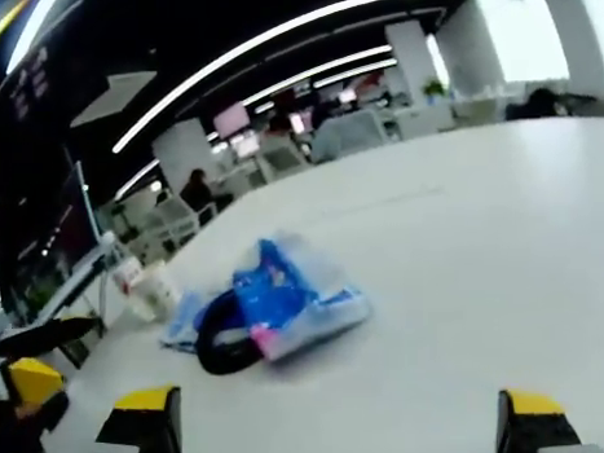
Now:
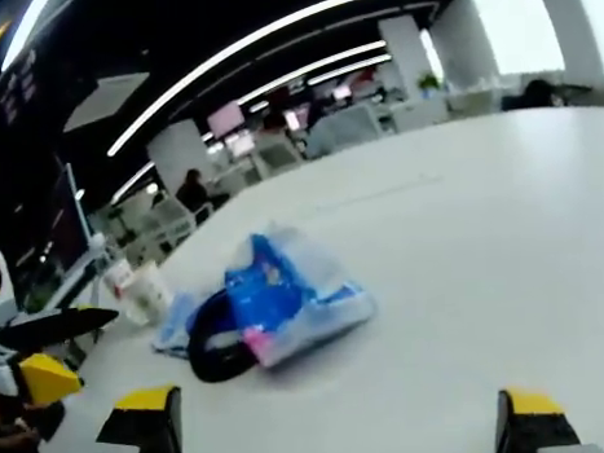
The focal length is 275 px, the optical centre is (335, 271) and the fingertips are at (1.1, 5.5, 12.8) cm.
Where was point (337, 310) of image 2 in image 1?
[337, 311]
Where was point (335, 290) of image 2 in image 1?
[336, 293]
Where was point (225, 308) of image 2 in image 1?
[234, 307]
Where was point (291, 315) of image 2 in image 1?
[295, 314]
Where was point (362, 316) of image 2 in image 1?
[359, 317]
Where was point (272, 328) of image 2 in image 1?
[277, 325]
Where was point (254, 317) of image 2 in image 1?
[260, 316]
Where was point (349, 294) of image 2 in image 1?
[348, 297]
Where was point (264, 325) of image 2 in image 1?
[270, 323]
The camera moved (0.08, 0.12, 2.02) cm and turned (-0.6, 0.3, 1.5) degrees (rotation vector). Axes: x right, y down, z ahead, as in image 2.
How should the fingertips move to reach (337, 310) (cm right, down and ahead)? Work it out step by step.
Same point in image 1: (337, 311)
Lens distortion: small
Without the rotation = (337, 311) rotated by (0.6, -0.3, -1.5) degrees = (337, 308)
Shift in y = 308 - 310 = -2 px, too small to triangulate
Depth by eye ~ 19.4 cm
Right of the camera = (x - centre x) * depth / focal length = (337 - 335) * 19.4 / 275 = 0.1 cm
Down from the camera = (y - centre y) * depth / focal length = (310 - 271) * 19.4 / 275 = 2.8 cm
From the fingertips = (right, down, depth) - fingertips = (0.1, 2.8, 19.4) - (1.1, 5.5, 12.8) = (-1.0, -2.7, 6.6) cm
Between the fingers? no
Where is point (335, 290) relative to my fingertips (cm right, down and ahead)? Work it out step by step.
Same point in image 1: (336, 293)
Lens distortion: small
Without the rotation = (336, 293) rotated by (0.6, -0.3, -1.5) degrees = (335, 290)
Shift in x = 335 - 335 = 0 px, too small to triangulate
Depth by eye ~ 19.5 cm
Right of the camera = (x - centre x) * depth / focal length = (335 - 335) * 19.5 / 275 = 0.0 cm
Down from the camera = (y - centre y) * depth / focal length = (290 - 271) * 19.5 / 275 = 1.3 cm
From the fingertips = (right, down, depth) - fingertips = (0.0, 1.3, 19.5) - (1.1, 5.5, 12.8) = (-1.1, -4.2, 6.7) cm
Between the fingers? no
